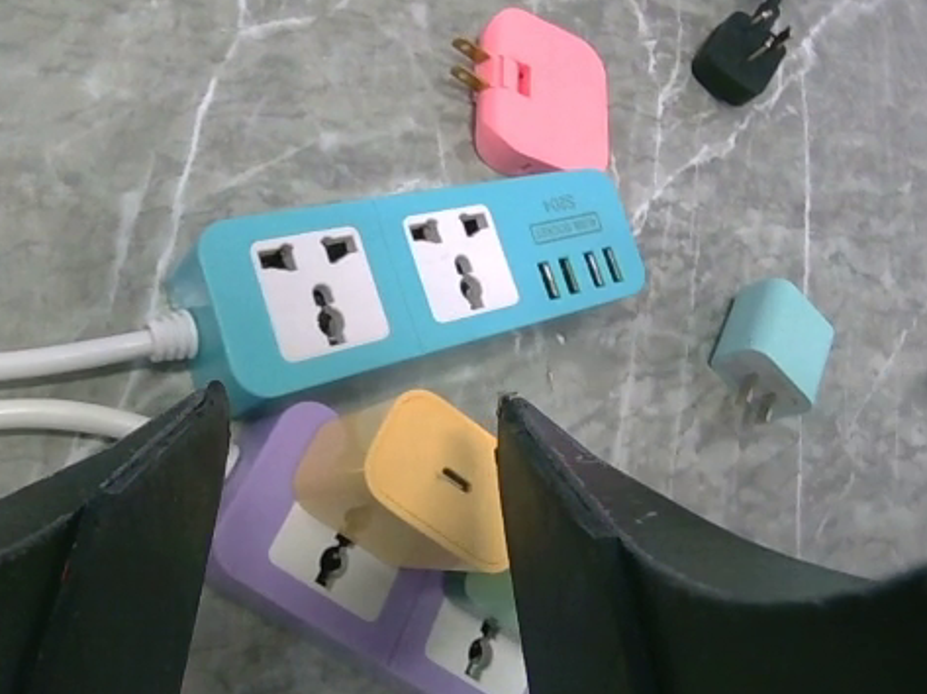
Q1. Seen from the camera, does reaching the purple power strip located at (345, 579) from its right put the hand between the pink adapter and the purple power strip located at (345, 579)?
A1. yes

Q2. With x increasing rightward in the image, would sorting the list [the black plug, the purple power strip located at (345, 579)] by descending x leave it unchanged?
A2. yes

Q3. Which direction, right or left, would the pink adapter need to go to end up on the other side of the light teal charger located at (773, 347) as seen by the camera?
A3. right

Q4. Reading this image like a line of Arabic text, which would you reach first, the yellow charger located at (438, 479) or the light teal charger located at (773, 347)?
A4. the light teal charger

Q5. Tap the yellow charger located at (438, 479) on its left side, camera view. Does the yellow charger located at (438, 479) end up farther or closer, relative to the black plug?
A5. closer

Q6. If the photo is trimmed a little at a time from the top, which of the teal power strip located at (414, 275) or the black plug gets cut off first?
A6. the black plug

